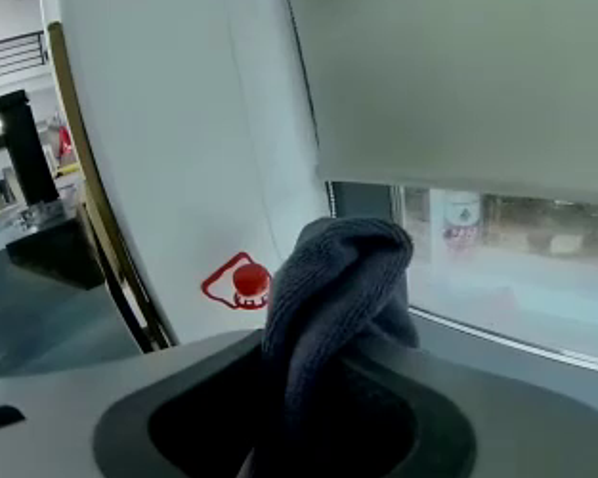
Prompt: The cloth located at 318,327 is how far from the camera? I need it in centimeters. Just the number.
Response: 9.2

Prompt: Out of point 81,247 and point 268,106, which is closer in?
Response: point 81,247

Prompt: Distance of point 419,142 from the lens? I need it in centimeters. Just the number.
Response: 22.5

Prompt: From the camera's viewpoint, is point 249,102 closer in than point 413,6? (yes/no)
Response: no

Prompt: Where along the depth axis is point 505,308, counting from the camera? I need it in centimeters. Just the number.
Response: 45.8

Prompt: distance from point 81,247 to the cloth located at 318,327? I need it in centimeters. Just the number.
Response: 21.3

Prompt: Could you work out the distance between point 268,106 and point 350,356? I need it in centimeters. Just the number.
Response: 28.1

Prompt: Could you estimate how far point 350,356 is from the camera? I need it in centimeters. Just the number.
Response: 9.1

